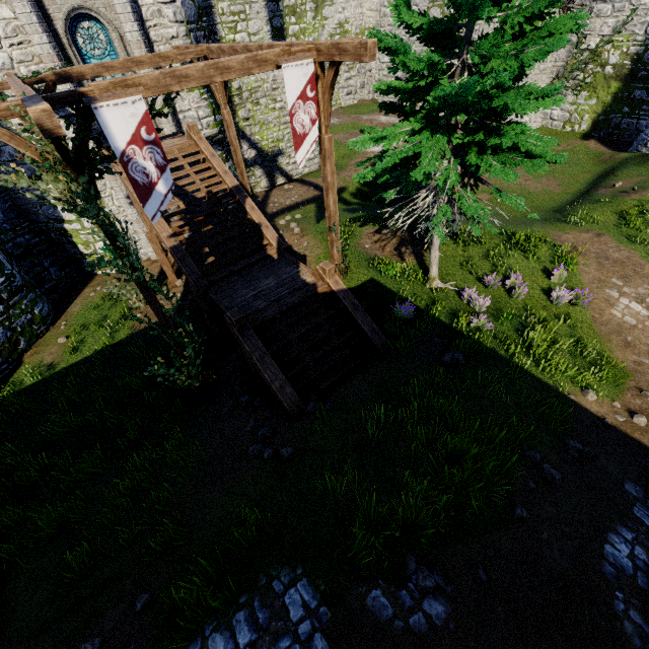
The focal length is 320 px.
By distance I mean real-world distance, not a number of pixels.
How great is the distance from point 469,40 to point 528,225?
8655 mm

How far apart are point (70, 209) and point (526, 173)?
22528mm

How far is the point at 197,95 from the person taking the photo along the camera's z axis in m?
14.5

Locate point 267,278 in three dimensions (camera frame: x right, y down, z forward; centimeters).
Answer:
(-182, -147, 1031)

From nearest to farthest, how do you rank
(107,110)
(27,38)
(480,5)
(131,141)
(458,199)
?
1. (107,110)
2. (131,141)
3. (480,5)
4. (458,199)
5. (27,38)

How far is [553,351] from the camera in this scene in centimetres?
915

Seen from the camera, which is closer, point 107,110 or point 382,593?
point 382,593

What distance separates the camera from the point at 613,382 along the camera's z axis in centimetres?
880

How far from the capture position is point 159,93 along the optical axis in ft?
19.7

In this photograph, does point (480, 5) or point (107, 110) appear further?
point (480, 5)

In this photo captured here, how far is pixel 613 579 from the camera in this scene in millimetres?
4910

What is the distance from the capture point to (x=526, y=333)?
977cm

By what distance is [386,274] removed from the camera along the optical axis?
1136cm

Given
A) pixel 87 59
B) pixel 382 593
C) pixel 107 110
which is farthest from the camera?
pixel 87 59

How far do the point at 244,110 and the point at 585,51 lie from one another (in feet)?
67.6

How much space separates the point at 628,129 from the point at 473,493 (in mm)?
26351

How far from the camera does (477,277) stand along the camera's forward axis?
12.1 m

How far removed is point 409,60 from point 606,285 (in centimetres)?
970

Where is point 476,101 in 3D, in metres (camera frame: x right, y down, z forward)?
(3.34, -4.91, 7.16)

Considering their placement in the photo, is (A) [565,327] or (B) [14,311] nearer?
(A) [565,327]

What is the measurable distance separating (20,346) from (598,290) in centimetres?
2091

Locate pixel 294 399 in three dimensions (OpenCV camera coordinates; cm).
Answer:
(-74, 184, 801)

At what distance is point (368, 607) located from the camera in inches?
167
